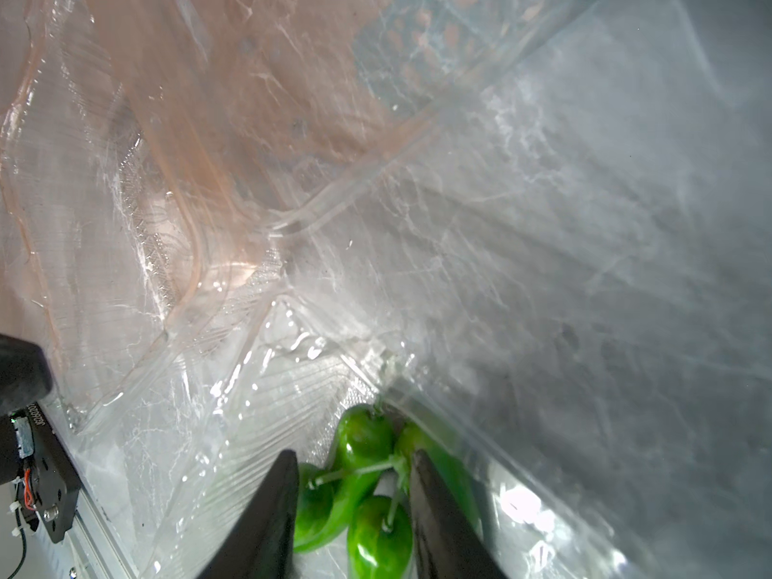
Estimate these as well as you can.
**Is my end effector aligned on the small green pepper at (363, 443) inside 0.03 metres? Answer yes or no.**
Yes.

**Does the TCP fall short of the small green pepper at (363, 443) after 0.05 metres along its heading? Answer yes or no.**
No.

